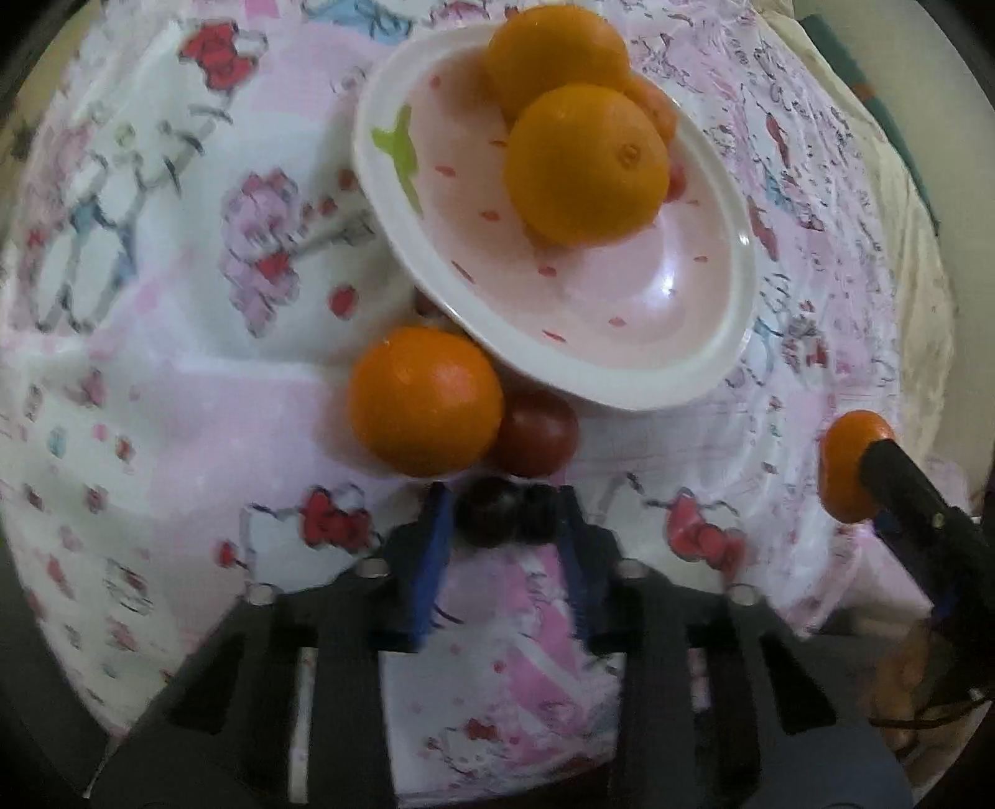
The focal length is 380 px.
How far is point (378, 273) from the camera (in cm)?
11.3
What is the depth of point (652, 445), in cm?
15.8
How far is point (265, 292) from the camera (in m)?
0.097
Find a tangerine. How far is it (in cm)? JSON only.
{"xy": [426, 400], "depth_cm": 9.1}
